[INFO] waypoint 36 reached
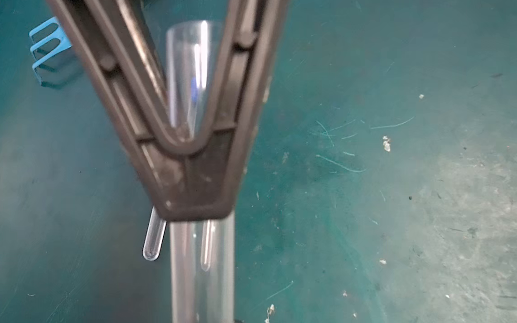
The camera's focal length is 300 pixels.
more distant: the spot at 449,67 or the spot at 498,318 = The spot at 449,67
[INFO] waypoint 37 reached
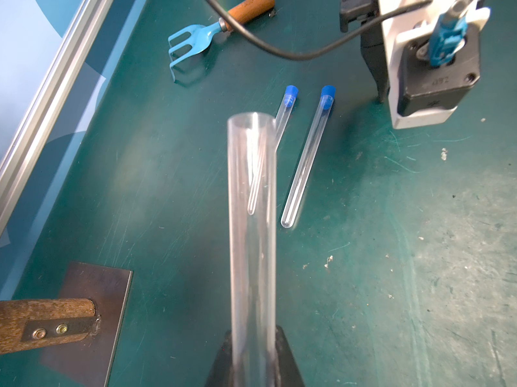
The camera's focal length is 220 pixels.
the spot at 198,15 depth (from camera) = 16 inches
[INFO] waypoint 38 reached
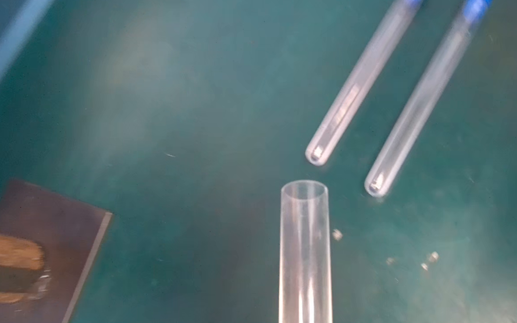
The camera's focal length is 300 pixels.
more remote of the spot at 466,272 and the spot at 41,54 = The spot at 41,54
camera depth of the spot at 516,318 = 5 inches
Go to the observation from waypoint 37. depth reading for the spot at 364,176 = 9 inches
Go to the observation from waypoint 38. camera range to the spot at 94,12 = 15 inches
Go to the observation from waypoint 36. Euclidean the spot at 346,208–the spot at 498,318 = 4 inches
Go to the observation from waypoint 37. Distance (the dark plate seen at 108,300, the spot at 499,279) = 16 inches
